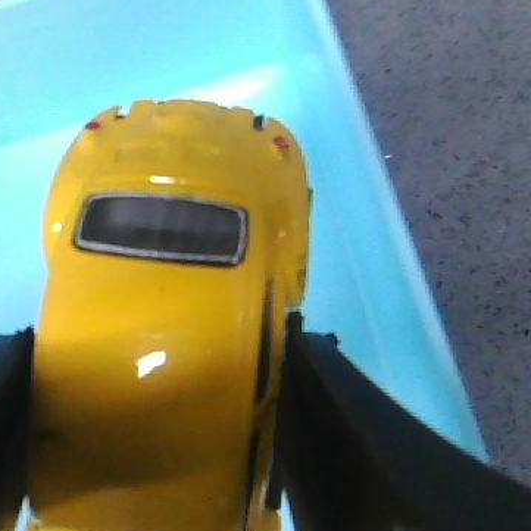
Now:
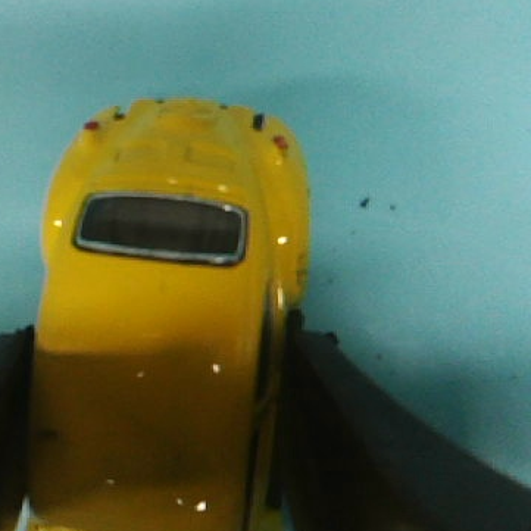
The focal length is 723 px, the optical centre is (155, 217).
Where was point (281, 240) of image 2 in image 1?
moved
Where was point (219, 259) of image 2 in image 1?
moved
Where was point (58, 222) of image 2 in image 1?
moved
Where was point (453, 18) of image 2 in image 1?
hidden
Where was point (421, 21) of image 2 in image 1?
hidden
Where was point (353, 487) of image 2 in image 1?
on the gripper
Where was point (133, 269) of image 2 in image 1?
moved
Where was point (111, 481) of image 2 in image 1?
moved
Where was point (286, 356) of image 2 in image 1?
on the gripper
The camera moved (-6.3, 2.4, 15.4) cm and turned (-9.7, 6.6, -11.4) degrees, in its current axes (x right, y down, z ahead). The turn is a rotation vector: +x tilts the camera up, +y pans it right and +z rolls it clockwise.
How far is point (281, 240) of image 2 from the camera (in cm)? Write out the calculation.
Match in image 1: it moved, so can't triangulate
Estimated depth ≈ 11.9 cm
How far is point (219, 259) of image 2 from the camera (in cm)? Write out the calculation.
Match in image 1: it moved, so can't triangulate
Estimated depth ≈ 10.7 cm
